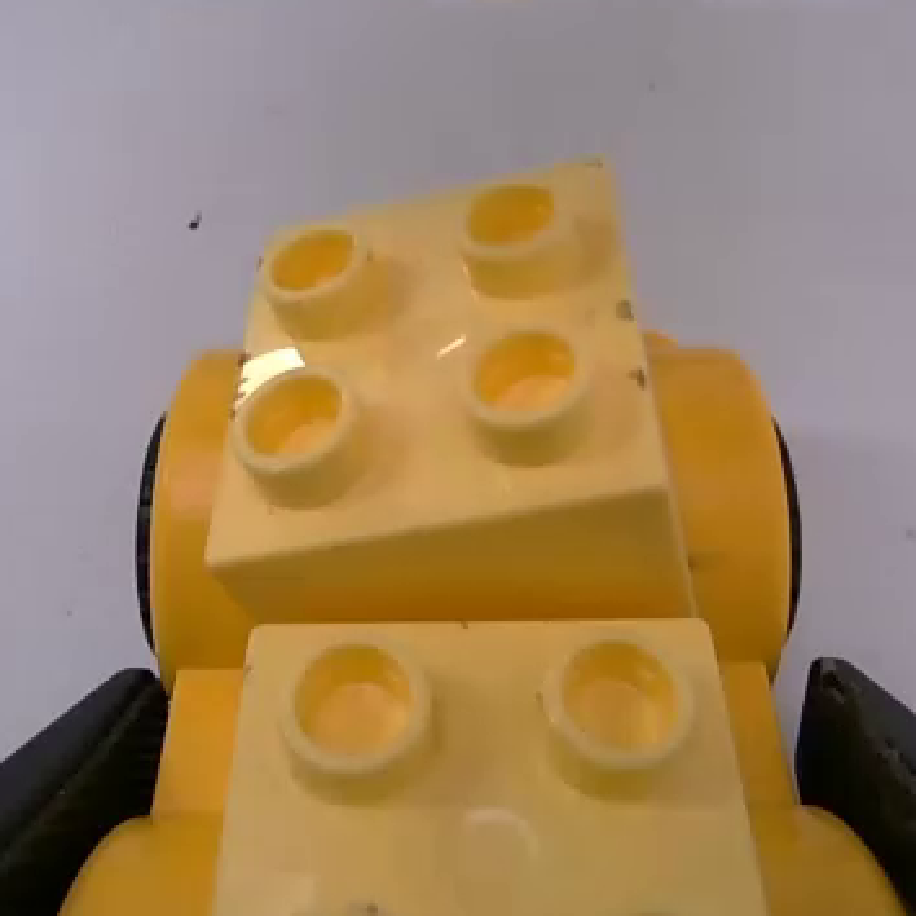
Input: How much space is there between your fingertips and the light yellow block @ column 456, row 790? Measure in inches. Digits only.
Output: 1.3
